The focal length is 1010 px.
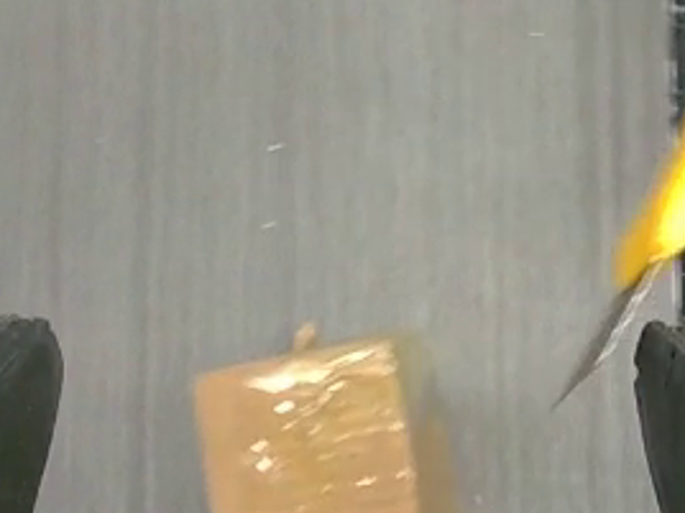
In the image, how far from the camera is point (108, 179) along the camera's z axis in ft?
1.483

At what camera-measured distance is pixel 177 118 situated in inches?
17.75

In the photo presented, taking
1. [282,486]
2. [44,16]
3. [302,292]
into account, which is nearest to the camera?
[282,486]

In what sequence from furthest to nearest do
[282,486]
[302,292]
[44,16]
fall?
[44,16] > [302,292] > [282,486]

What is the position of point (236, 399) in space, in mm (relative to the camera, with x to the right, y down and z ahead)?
(-26, 35, 248)

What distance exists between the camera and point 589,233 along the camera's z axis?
0.422 m

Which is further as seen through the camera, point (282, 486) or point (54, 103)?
point (54, 103)

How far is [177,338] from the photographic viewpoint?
17.33 inches

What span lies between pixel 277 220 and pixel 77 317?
98 mm

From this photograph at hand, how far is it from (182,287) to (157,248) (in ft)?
0.068

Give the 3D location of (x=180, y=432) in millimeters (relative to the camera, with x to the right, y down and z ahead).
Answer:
(-70, 75, 435)

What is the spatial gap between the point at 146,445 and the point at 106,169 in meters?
0.123

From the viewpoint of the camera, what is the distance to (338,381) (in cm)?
24.5

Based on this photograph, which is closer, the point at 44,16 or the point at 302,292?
the point at 302,292

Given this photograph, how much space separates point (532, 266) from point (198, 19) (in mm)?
187

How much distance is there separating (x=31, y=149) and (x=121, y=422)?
13.0cm

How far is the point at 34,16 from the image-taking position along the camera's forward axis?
46.5 cm

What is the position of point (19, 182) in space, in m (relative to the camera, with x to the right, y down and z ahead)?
(-0.146, -0.034, 0.457)

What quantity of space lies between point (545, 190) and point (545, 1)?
84 millimetres

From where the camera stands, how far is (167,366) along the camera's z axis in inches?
17.30

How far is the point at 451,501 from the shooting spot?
0.417m

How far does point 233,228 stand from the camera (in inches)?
17.41
